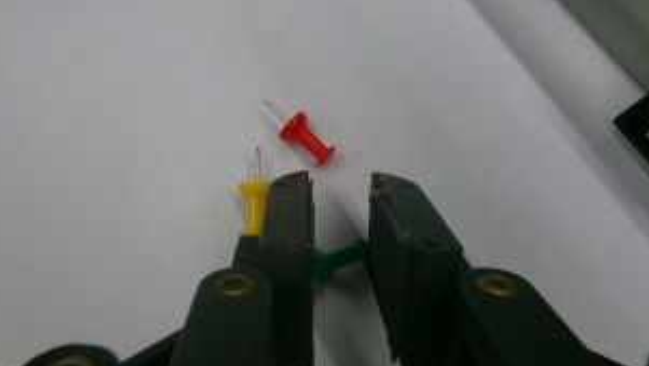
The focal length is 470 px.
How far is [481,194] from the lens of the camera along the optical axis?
11.8 cm

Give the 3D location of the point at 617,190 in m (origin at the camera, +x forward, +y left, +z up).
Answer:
(0.118, -0.072, -0.002)

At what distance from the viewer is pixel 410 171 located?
0.12 m

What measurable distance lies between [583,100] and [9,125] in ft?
0.51

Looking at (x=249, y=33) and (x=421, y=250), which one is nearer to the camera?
(x=421, y=250)

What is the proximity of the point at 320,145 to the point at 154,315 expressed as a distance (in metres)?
0.06

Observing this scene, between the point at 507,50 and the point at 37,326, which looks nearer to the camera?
the point at 37,326

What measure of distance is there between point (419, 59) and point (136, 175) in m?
0.08

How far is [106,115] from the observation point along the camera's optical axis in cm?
12.8

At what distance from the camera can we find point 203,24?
0.14 meters

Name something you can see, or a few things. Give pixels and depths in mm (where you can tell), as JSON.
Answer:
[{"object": "red push pin", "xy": [307, 138], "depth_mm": 121}, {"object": "green push pin", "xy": [339, 259], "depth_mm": 102}, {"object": "yellow push pin", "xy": [255, 196]}]

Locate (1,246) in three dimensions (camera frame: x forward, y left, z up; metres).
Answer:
(0.116, 0.084, -0.017)

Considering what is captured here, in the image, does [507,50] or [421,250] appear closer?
[421,250]

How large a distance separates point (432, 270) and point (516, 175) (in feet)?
0.20

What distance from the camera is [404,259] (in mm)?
73

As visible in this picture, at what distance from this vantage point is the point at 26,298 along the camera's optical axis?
0.368 ft

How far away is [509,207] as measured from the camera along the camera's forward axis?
117 mm

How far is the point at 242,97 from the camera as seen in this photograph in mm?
128
